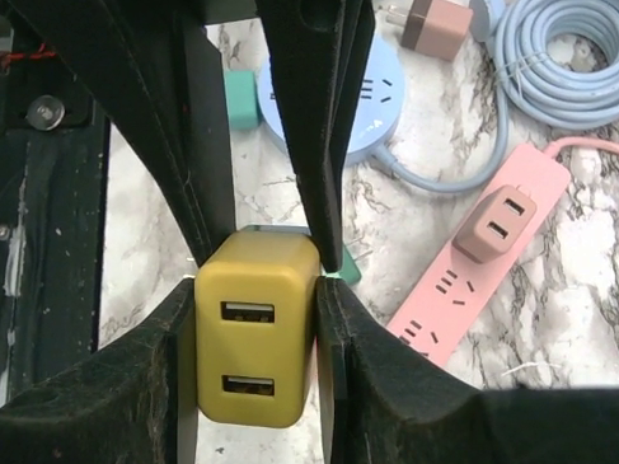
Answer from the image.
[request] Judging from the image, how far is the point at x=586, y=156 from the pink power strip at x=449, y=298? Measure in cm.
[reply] 16
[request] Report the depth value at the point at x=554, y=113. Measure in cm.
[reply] 40
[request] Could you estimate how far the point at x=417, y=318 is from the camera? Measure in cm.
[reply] 37
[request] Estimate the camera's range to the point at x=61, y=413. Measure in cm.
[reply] 6
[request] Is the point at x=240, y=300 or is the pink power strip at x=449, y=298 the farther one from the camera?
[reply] pink power strip at x=449, y=298
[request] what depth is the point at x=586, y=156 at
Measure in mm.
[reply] 417
